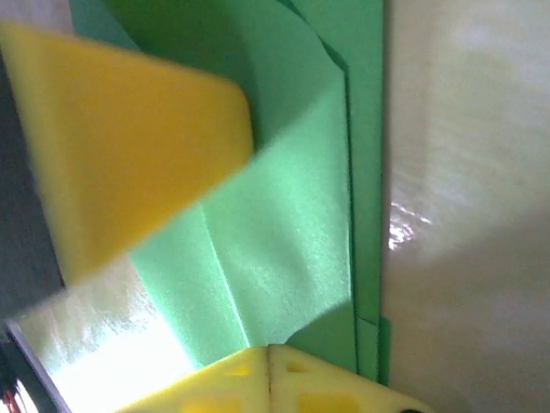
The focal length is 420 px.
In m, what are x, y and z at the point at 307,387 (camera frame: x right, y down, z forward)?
(0.006, 0.031, 0.072)

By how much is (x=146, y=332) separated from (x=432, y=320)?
0.106 m

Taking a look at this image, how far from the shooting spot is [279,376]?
76 mm

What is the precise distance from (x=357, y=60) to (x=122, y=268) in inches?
4.40

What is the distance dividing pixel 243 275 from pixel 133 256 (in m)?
0.054

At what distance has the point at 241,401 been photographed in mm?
69

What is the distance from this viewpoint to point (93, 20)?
0.363ft

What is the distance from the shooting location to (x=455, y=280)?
0.202 ft

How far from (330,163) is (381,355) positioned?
3.5 centimetres

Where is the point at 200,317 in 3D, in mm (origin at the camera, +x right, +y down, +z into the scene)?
(-20, 30, 113)

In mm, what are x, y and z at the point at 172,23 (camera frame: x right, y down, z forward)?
(-22, -39, 87)

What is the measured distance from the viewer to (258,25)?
7.1 centimetres

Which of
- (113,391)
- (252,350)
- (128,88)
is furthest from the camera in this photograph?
(113,391)

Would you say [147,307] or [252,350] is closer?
[252,350]

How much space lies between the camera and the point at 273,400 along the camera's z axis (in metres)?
0.068

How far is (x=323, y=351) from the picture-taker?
0.083 meters

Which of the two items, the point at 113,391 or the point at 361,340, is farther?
the point at 113,391

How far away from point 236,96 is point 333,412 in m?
0.057

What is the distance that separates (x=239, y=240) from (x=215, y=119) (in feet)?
0.100

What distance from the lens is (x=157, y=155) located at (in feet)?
0.204

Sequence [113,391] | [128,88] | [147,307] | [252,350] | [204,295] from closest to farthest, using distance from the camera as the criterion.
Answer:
1. [128,88]
2. [252,350]
3. [204,295]
4. [147,307]
5. [113,391]

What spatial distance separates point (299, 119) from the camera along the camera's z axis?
0.071m

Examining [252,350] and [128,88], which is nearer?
[128,88]
